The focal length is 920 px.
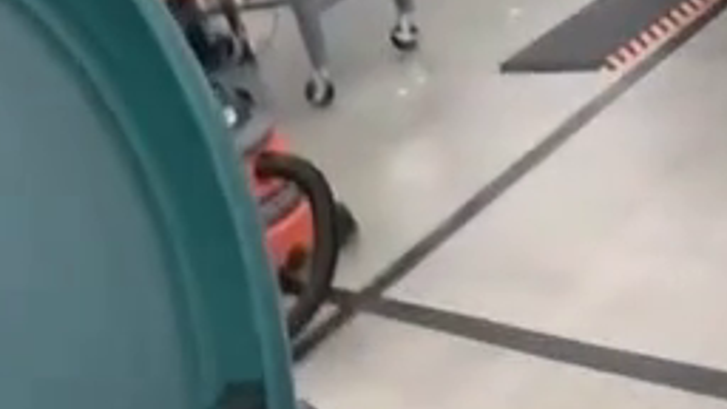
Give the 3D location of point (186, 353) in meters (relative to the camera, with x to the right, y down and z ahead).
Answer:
(-0.024, 0.020, 0.121)

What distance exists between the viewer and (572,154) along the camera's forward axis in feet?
8.692

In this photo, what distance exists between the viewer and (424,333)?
2.105 metres

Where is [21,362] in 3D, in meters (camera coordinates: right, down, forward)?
(-0.048, 0.022, 0.122)

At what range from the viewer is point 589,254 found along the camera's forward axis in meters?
2.200

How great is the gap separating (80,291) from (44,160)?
19mm

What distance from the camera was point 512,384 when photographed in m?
1.887

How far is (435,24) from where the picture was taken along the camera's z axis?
3.993 metres

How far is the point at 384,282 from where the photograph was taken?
2317 mm

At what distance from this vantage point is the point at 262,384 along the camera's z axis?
0.333 feet

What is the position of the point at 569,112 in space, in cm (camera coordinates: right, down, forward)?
(57.9, -26.6, 288.7)

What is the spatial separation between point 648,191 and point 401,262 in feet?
1.984

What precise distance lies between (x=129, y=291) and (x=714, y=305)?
195.0 centimetres

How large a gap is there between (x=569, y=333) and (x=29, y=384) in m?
1.913

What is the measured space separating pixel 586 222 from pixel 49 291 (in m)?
2.273

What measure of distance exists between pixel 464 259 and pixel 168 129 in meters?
2.224

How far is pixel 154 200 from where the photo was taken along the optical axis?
0.121 meters

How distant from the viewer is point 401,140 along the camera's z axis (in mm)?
3034
